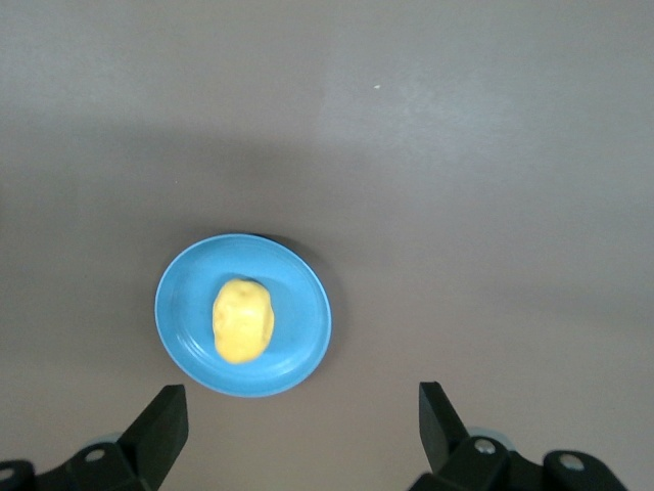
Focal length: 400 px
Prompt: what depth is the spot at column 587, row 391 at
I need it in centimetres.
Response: 46.8 cm

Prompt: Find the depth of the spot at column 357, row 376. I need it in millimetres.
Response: 478 mm

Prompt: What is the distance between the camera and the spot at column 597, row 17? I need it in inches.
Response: 14.3 in

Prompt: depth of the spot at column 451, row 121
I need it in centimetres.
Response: 39.4 cm

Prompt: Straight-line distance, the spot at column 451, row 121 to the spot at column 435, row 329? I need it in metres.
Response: 0.230 m

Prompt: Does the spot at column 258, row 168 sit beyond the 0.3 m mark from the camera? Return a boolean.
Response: true

